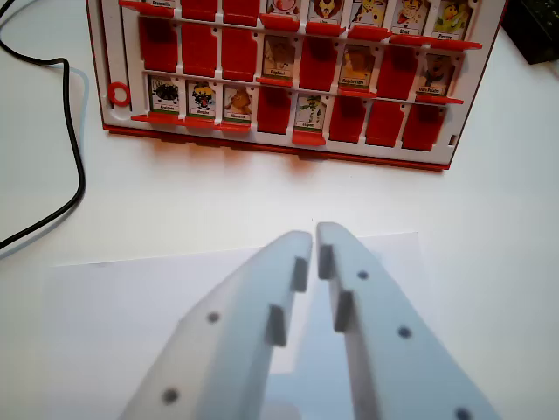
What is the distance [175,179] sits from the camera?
10.46 inches

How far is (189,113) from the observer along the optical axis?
268 mm

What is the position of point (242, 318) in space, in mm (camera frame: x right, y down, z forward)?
(-9, 25, 66)

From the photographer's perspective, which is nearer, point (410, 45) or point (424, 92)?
point (410, 45)

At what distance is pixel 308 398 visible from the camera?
208 mm

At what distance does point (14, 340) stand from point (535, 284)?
0.401 metres

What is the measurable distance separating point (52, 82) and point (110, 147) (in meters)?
0.099

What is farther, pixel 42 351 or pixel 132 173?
pixel 132 173

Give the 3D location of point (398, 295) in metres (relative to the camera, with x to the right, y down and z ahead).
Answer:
(0.027, 0.022, 0.071)

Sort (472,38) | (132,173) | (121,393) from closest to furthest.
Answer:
(121,393)
(472,38)
(132,173)

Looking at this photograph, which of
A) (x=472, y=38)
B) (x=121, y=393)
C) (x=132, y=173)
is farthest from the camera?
(x=132, y=173)

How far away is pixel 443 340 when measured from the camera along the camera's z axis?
22.7 cm

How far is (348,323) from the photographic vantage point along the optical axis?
75 millimetres

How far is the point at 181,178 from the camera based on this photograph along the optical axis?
10.47 inches

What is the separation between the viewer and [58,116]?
28.1 cm

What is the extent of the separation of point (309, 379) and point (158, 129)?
0.237m

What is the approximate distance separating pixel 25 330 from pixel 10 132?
0.582 ft

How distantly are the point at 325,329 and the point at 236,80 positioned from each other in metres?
0.207

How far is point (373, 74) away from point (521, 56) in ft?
0.735

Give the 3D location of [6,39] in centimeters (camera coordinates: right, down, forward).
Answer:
(-29.2, -17.1, 31.2)

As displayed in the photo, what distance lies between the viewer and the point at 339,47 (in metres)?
0.234

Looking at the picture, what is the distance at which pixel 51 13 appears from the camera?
32.8 centimetres
